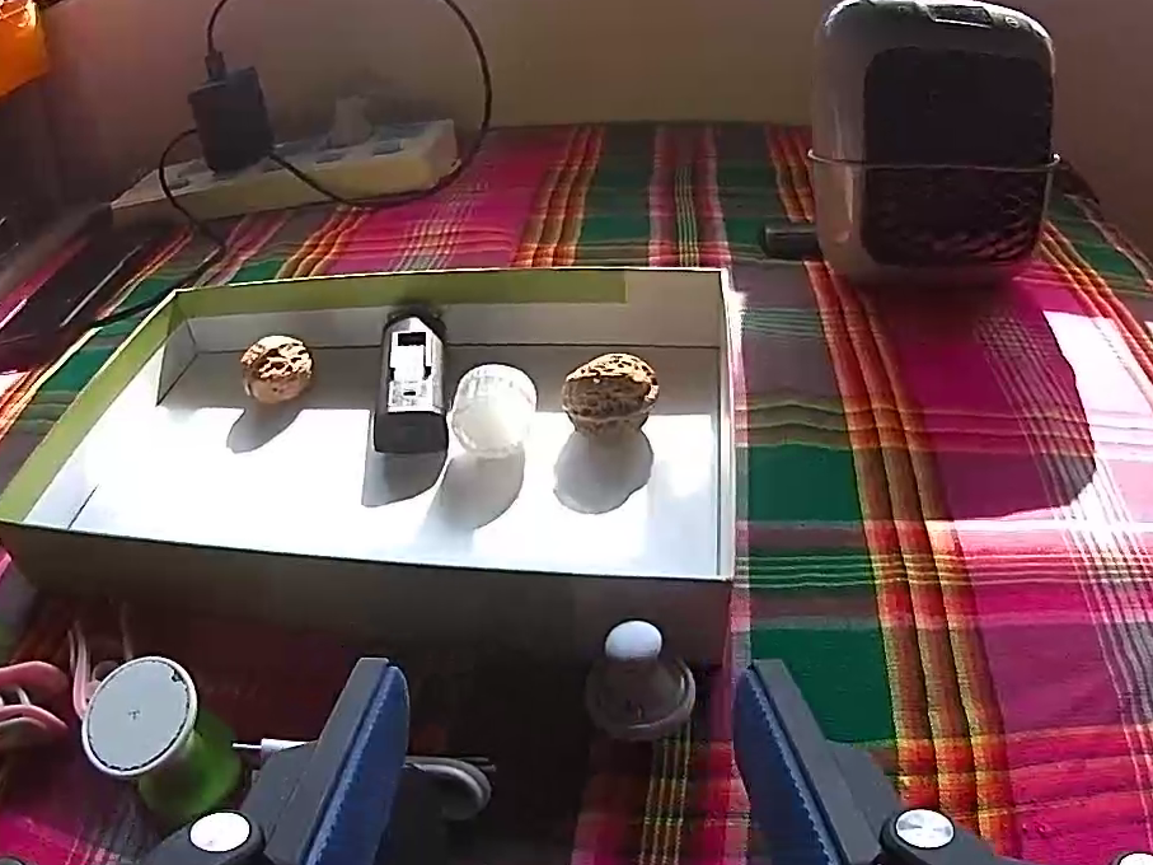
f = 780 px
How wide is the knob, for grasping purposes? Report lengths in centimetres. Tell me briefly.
The width of the knob is 2.5 centimeters.
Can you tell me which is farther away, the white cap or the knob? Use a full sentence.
Of the two, the white cap and the knob, the farther is the white cap.
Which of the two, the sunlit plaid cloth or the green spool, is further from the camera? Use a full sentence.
Of the sunlit plaid cloth and the green spool, the camera is farther from the sunlit plaid cloth.
